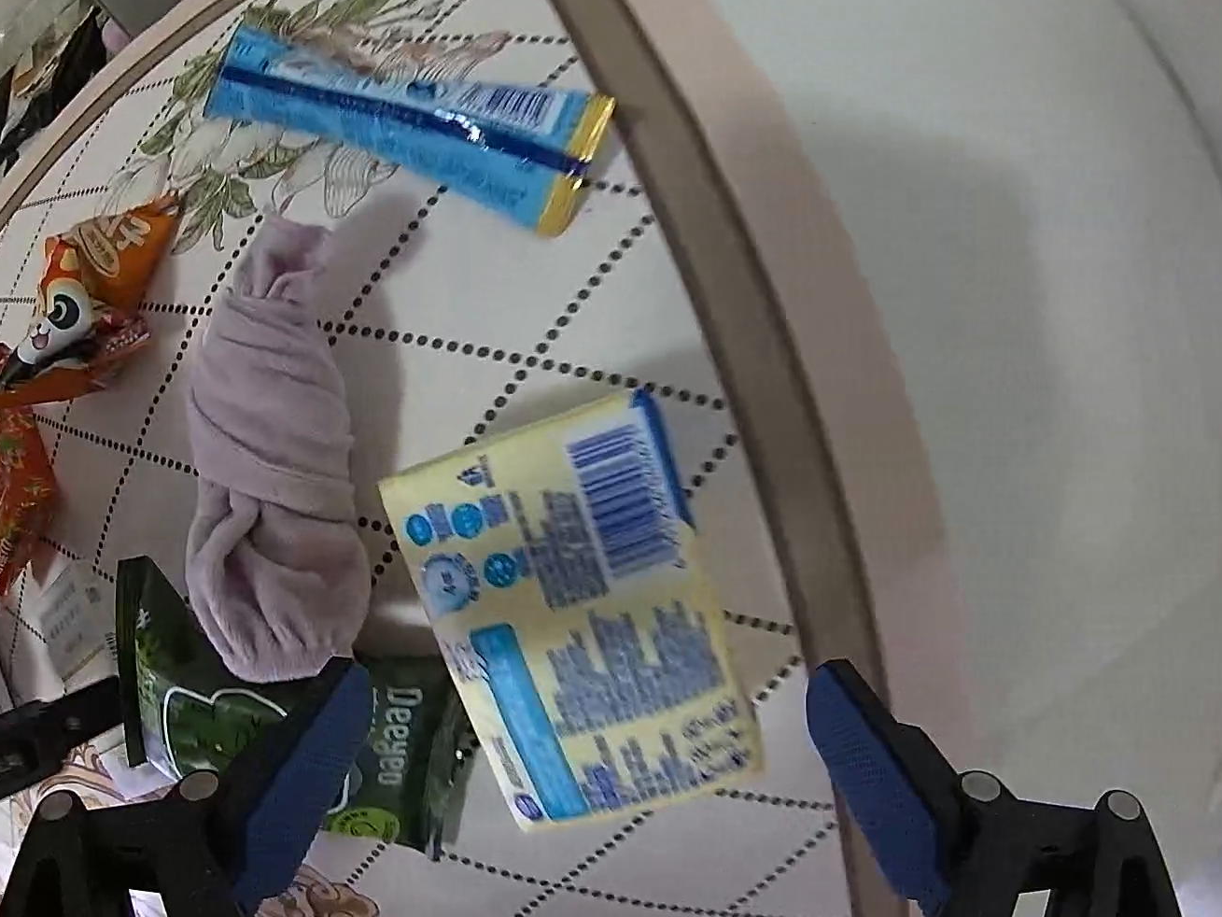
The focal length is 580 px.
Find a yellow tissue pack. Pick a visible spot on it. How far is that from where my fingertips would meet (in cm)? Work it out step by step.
Where the fingertips would meet: at (593, 663), depth ≈ 12.9 cm
Yellow tissue pack: at (573, 589), depth ≈ 11.0 cm
Forward = object depth - fingertip depth = 11.0 - 12.9 = -1.9 cm
Right of the fingertips ≈ -0.4 cm
Down from the fingertips ≈ -2.0 cm
Distance = √(forward² + right² + down²) = √((-1.9)² + (-0.4)² + (-2.0)²) = 2.8 cm
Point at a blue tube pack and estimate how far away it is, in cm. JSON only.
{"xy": [406, 122], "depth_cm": 13.0}
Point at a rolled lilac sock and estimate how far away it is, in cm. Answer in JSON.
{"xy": [274, 477], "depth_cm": 13.3}
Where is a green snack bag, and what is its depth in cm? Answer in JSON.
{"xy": [218, 711], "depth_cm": 12.3}
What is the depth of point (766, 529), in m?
0.15
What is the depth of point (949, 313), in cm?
13.7
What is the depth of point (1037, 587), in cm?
14.1
